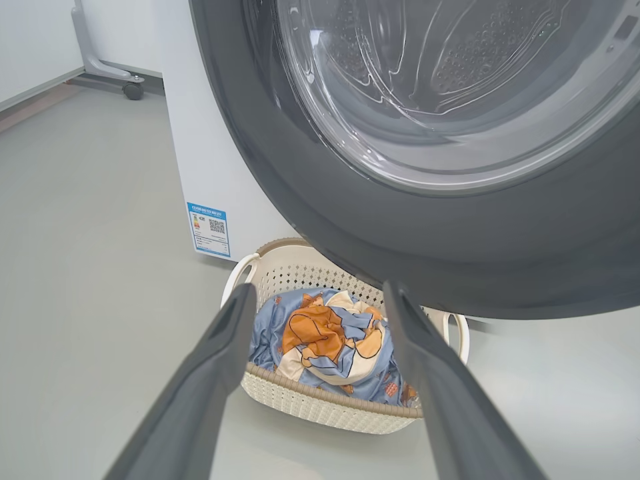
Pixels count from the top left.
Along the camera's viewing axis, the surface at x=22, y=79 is 651 mm out.
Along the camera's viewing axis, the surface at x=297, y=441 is 382 mm out.
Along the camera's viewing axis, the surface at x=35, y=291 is 443 mm out.
